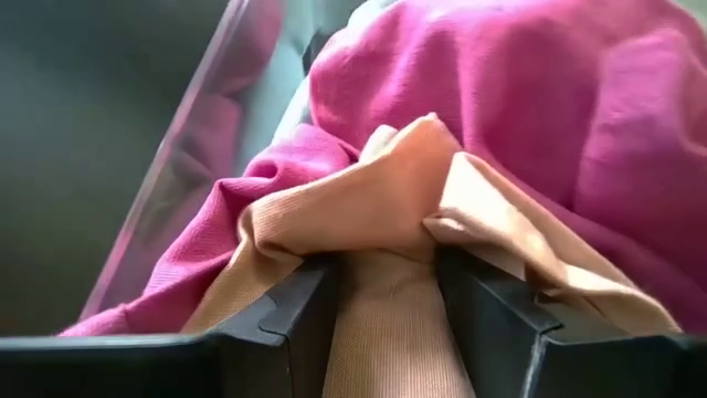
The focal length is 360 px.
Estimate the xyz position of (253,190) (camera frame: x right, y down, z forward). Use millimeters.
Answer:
(-29, -2, 99)

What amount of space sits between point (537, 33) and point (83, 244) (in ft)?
0.566

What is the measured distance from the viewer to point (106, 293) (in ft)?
0.437

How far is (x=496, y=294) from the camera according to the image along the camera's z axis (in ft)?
0.238

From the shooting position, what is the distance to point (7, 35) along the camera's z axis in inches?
5.58

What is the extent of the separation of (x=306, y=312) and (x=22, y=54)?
0.165 metres

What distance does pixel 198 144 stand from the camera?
0.147 meters

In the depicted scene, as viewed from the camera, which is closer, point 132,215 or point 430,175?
point 430,175

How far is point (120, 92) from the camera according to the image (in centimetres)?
14.5

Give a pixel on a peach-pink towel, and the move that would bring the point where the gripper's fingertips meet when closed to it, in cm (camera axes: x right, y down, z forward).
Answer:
(388, 221), offset (-0.3, -1.3, -1.8)

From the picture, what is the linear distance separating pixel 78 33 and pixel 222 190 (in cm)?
11.3

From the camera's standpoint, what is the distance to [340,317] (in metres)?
0.094

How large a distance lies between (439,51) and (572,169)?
53 millimetres

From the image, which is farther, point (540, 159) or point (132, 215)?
point (132, 215)

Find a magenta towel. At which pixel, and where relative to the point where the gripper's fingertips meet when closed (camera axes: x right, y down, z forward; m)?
[529, 100], offset (0.039, -0.048, -0.005)

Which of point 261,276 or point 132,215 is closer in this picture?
point 261,276

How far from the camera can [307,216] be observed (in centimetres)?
8.7

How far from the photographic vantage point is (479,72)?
0.103 meters

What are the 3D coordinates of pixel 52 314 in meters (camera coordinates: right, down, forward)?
(-0.113, 0.042, 0.130)
